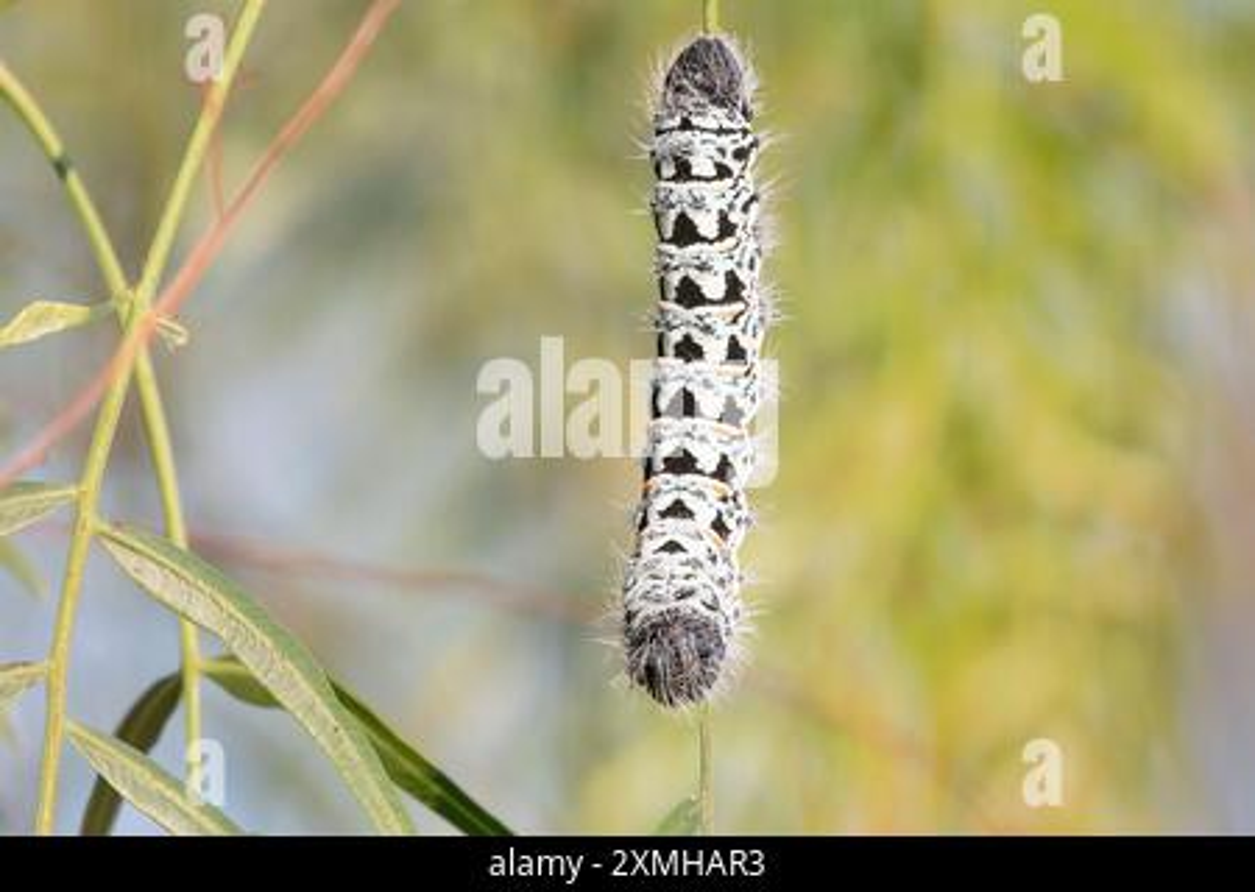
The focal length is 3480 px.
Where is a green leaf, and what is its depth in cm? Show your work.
Pixel: (263, 659)
Edge pixels: (118, 528), (411, 832)
Span in pixels = sqrt((411 - 118)**2 + (832 - 528)**2) = 422 px
Actual span ~ 3.8 cm
Depth = focal length * actual span / span in pixels = 3480 * 3.8 / 422 = 31.3 cm
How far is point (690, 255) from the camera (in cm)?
36.6
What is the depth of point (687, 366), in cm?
36.4
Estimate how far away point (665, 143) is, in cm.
37.3
